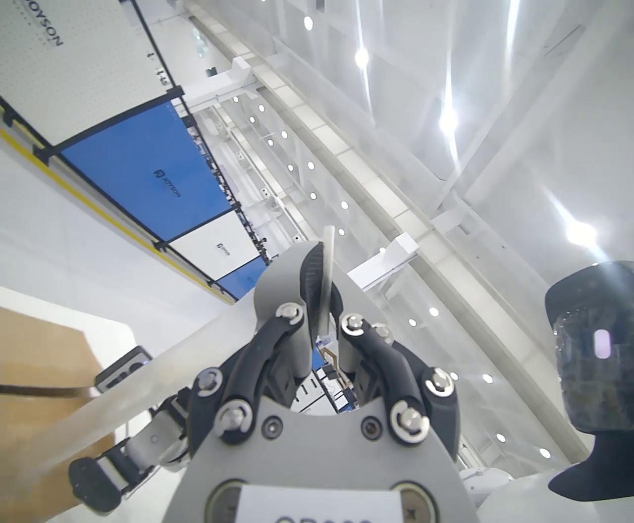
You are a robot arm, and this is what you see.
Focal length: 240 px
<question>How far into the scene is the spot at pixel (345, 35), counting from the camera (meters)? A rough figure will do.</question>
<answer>4.72m</answer>
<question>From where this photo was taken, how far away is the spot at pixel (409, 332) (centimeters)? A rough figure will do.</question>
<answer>705cm</answer>
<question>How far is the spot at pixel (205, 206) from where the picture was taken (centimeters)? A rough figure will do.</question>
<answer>276cm</answer>
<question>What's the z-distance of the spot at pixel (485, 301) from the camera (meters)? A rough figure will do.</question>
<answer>5.05m</answer>
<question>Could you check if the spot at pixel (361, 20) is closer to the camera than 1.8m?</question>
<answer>Nope</answer>
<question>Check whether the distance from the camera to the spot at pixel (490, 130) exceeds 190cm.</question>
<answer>Yep</answer>
